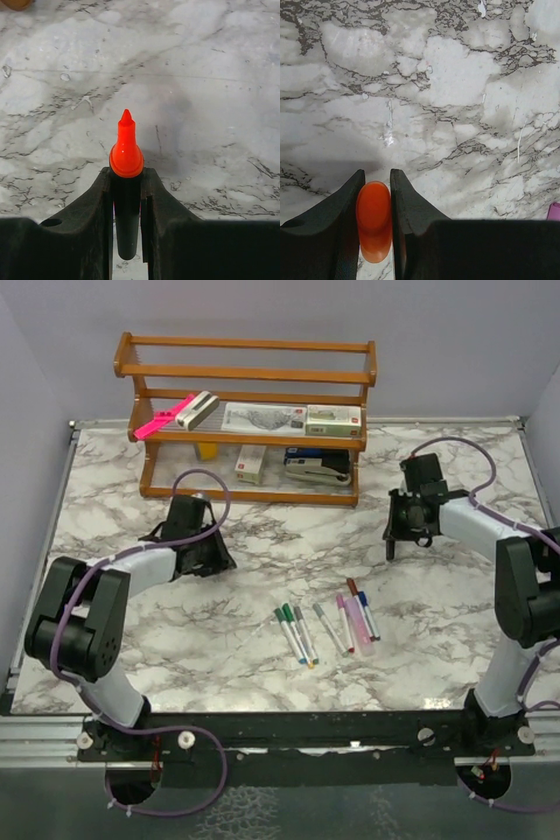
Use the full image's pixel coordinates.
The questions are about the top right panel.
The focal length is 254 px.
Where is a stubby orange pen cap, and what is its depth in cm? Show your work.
Location: (374, 220)
Endpoints: (371, 181), (377, 262)
Size in pixels = sqrt((377 - 371)**2 + (262 - 181)**2) = 81 px
Real size ~ 3.6 cm
Depth = focal length * real size / size in pixels = 254 * 3.6 / 81 = 11.3 cm
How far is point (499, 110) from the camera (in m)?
0.19
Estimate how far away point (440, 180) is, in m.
0.19
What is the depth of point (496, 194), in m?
0.22
